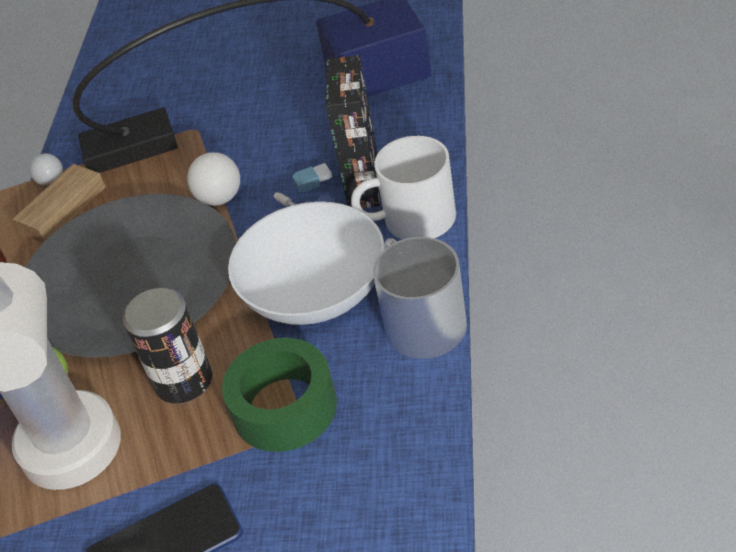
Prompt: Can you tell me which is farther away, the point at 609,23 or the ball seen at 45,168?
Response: point at 609,23

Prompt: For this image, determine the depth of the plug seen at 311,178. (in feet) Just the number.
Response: 4.6

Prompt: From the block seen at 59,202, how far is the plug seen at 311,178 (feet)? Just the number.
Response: 1.1

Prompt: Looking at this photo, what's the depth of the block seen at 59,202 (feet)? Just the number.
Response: 4.7

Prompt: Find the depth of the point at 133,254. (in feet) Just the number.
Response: 4.5

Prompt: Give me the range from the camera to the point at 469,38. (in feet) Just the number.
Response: 9.6

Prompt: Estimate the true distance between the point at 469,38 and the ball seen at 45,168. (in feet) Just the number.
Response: 5.5

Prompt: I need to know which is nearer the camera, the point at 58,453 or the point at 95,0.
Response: point at 58,453

